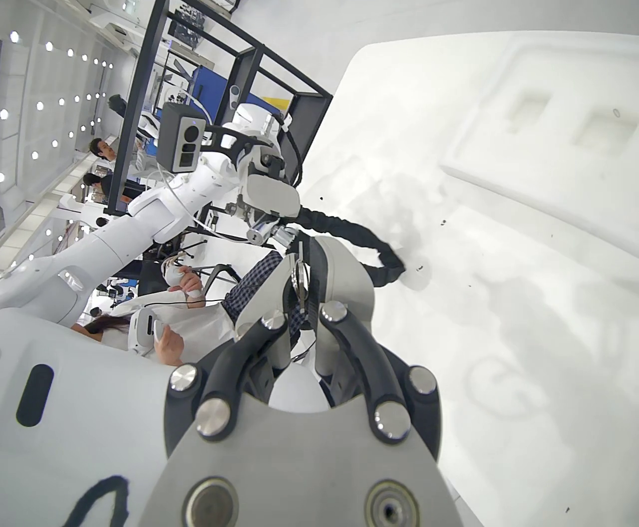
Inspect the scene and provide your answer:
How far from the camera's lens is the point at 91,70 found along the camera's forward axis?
4.175 metres

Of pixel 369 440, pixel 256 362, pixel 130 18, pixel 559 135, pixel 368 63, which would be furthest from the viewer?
pixel 130 18

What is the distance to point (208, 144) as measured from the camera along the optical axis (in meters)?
0.301

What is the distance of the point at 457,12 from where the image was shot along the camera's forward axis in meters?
0.951

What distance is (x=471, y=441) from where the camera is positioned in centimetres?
29.6

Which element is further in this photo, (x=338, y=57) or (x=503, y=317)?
(x=338, y=57)

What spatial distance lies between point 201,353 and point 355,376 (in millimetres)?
874

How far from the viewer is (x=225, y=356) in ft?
0.236

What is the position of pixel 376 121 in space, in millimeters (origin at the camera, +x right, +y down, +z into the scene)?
(140, -291, 516)

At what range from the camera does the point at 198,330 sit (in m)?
0.840

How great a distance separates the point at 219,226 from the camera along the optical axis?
115.93 inches

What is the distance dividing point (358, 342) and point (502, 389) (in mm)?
342

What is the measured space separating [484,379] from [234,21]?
6.081 m

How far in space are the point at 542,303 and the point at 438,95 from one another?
0.373 m

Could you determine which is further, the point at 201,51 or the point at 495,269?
the point at 201,51

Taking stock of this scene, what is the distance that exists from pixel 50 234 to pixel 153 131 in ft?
13.308

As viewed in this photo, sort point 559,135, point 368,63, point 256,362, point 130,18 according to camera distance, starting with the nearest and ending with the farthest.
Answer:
1. point 256,362
2. point 559,135
3. point 368,63
4. point 130,18

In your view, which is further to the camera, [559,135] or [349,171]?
[349,171]

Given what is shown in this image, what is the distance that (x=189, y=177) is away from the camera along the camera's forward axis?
1.379 feet

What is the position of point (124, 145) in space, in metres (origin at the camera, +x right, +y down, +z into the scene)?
(-0.654, -0.374, 0.793)

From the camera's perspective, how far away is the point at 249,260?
220.5 centimetres

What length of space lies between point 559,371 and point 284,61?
1.106m

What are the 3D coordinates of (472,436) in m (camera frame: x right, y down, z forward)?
(0.215, 0.248, 0.297)
